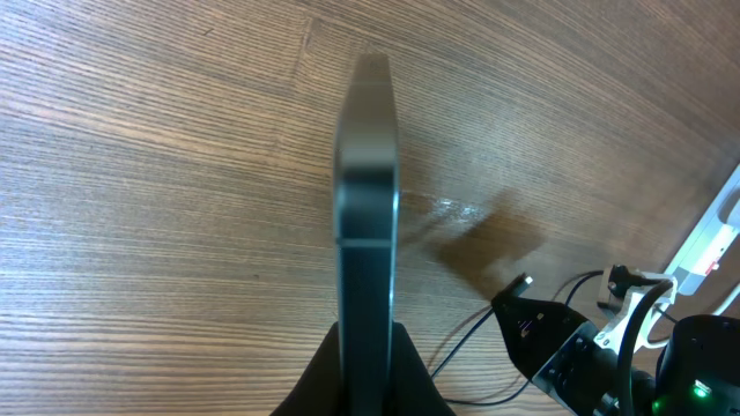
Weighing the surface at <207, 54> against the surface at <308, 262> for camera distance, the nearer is the surface at <207, 54>.
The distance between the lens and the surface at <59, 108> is 19.5 centimetres.
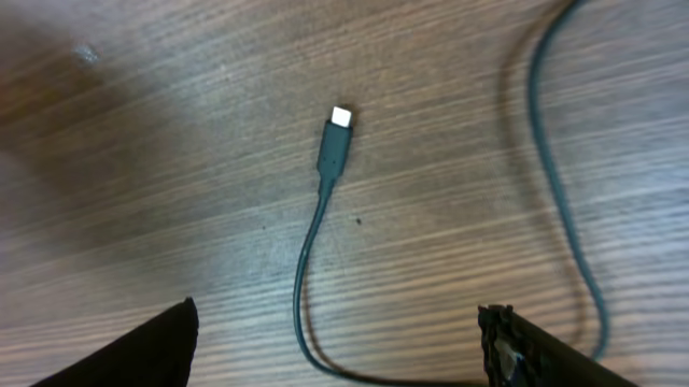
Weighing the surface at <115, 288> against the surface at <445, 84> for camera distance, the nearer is the surface at <445, 84>.
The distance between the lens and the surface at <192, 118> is 15.7 centimetres.
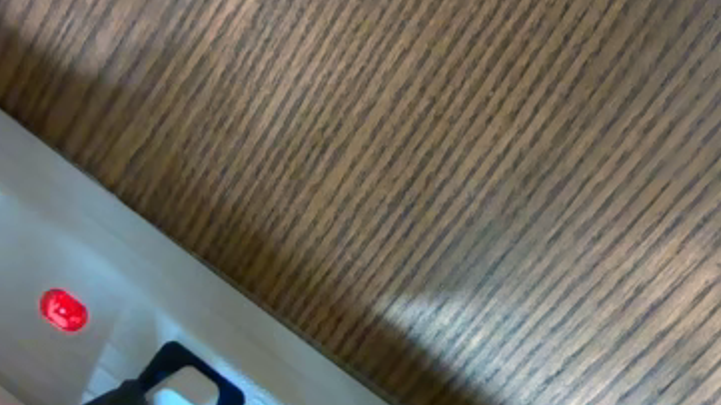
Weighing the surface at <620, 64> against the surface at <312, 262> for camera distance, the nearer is the surface at <620, 64>.
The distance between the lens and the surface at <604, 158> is 9.9 centimetres.
